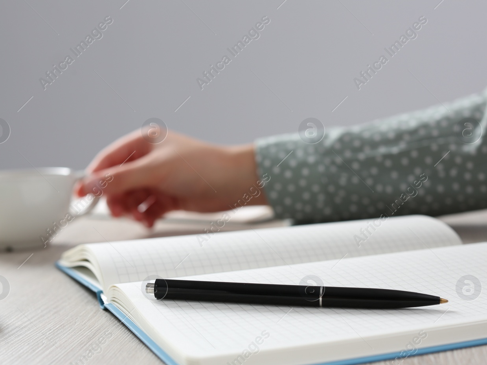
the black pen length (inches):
6.0
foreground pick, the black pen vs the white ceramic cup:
black pen
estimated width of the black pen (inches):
0.4
